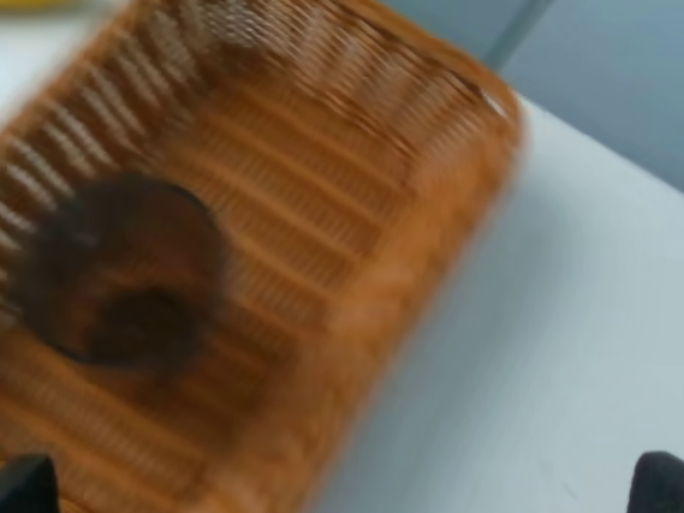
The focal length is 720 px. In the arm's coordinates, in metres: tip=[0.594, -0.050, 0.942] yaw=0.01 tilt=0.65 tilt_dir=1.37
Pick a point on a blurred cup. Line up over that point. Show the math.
Blurred cup: at (124, 290)
Spot straight below the gripper: (255, 475)
Error right in the picture ≈ -0.058 m
Error up in the picture ≈ 0.084 m
Picture right, in the arm's axes = (cos(yaw), sin(yaw)) = (cos(0.01), sin(0.01)) = (1.000, 0.010)
Picture up, in the arm's axes = (-sin(yaw), cos(yaw)) = (-0.010, 1.000)
Move = error right × picture right + error up × picture up = -0.058 × (1.000, 0.010) + 0.084 × (-0.010, 1.000) = (-0.059, 0.083) m
Goal = tip + move = (0.594, -0.050) + (-0.059, 0.083) = (0.535, 0.033) m
Distance to move = √((-0.059)² + 0.083²) = 0.102 m
Lined up before moving (within 0.02 m)? 0.102 ≥ 0.02, so no
